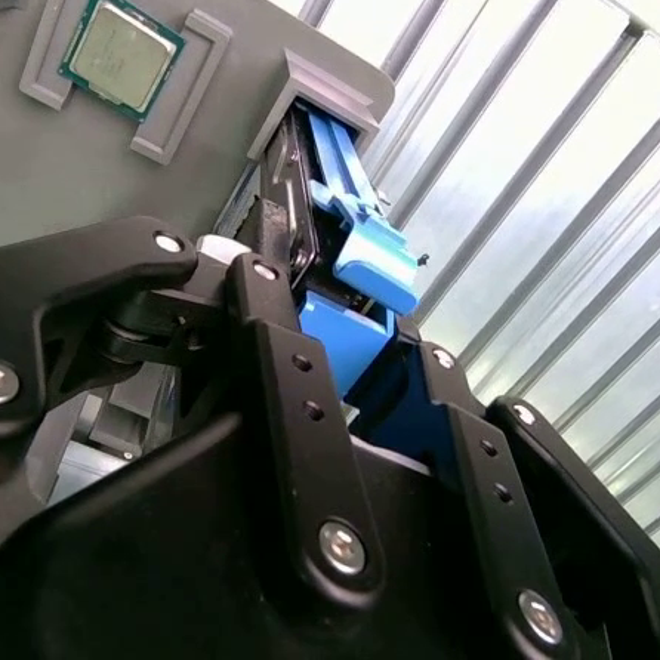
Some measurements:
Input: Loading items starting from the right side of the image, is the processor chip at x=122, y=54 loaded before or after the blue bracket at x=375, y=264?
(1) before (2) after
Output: 2
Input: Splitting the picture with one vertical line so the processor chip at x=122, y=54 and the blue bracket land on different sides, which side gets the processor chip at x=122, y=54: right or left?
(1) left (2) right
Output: 1
